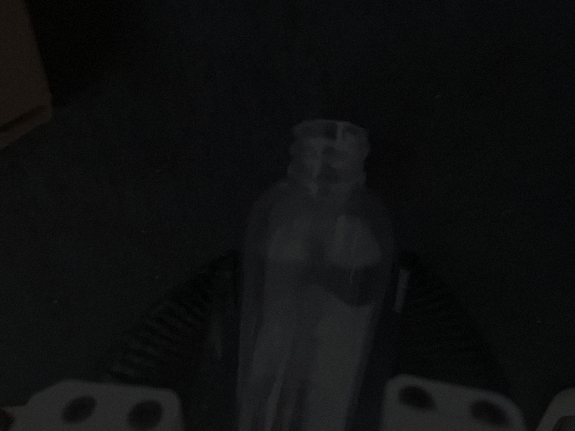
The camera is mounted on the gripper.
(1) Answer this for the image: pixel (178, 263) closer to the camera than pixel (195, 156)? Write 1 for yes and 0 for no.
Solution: 0
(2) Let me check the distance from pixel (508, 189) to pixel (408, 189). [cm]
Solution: roughly 2.9 cm
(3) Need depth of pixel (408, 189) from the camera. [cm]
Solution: The depth is 12.7 cm.
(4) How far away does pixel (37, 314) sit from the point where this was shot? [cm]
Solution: That's 18.0 cm.
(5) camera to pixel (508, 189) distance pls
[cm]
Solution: About 12.3 cm from the camera.
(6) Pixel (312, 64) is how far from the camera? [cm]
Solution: About 11.0 cm from the camera.
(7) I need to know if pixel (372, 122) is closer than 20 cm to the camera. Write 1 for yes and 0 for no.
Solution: 1
